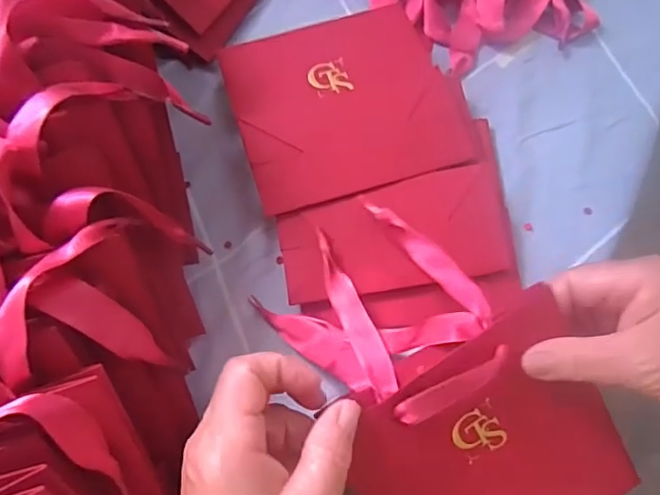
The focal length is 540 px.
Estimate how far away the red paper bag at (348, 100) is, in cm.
36.3
